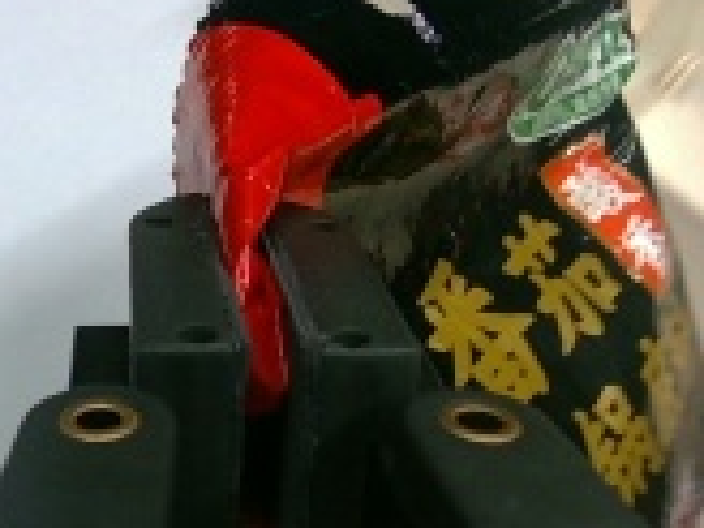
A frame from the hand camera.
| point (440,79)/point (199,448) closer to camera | point (199,448) |
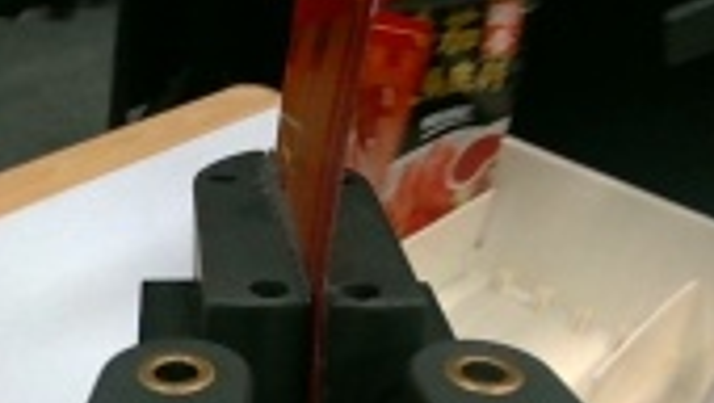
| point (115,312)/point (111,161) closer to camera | point (115,312) |
